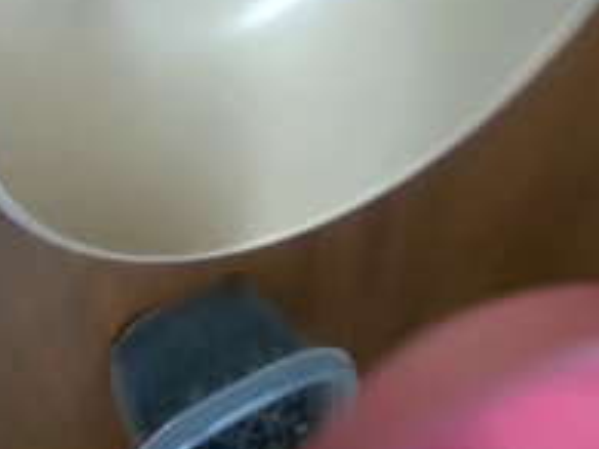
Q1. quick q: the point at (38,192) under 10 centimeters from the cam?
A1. No.

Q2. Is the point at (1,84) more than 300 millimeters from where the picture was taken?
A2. No.

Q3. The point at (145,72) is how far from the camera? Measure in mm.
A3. ~265 millimeters.

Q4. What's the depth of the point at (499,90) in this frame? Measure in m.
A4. ~0.268 meters.

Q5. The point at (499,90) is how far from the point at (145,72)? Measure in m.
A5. ~0.093 meters.

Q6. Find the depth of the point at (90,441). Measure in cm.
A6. ~53.6 centimeters.

